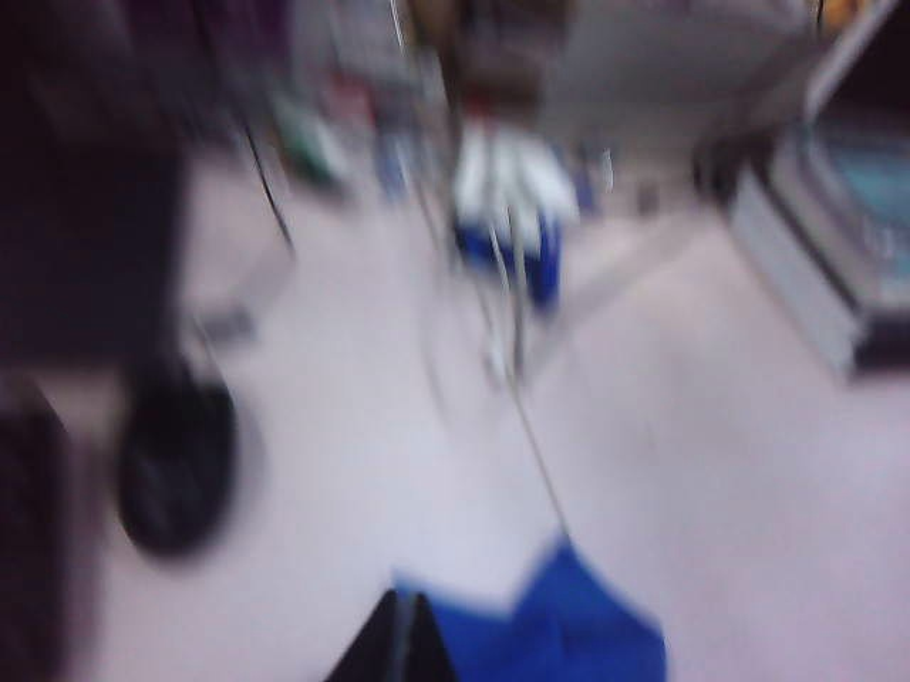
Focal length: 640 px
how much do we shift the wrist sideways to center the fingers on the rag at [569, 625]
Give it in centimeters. right by 6.5 cm
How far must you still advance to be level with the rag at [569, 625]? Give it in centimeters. 17.9 cm
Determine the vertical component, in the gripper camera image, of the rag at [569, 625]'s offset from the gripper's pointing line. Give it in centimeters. down by 23.8 cm
